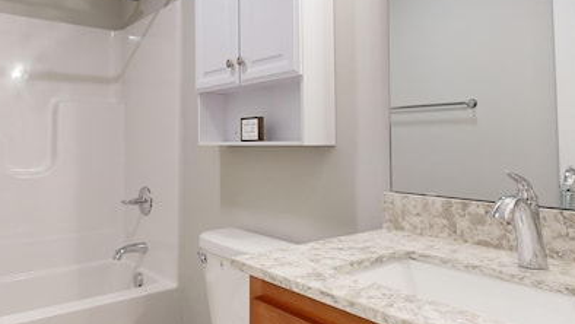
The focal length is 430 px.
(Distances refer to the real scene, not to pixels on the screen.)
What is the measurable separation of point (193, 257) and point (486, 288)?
143cm

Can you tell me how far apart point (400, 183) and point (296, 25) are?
0.56 m

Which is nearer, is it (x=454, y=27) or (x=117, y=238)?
(x=454, y=27)

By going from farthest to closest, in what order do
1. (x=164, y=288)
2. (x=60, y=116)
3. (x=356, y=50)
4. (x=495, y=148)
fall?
1. (x=60, y=116)
2. (x=164, y=288)
3. (x=356, y=50)
4. (x=495, y=148)

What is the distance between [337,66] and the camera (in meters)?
1.43

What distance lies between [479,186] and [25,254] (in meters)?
2.36

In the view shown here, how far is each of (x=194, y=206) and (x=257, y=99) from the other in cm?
70

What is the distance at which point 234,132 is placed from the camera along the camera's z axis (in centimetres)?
183

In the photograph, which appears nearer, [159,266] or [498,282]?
[498,282]

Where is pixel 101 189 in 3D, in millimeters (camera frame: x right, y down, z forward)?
(-1200, 176, 2649)

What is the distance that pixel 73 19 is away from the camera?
254cm

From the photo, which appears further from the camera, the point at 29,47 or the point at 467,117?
the point at 29,47

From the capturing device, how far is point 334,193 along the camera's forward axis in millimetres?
1473

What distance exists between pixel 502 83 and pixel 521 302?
51 cm

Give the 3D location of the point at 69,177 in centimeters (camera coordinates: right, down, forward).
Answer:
(-136, 10, 252)

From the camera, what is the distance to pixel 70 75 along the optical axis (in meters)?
2.53

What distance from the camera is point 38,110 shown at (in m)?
2.40

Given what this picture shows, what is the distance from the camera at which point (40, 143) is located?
2419mm

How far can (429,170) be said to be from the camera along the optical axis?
127 centimetres

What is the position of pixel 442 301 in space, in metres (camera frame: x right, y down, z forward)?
(0.33, 0.30, 1.05)

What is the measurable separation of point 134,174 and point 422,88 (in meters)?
1.89

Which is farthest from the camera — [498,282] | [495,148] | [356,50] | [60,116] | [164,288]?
[60,116]

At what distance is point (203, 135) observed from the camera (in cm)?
177
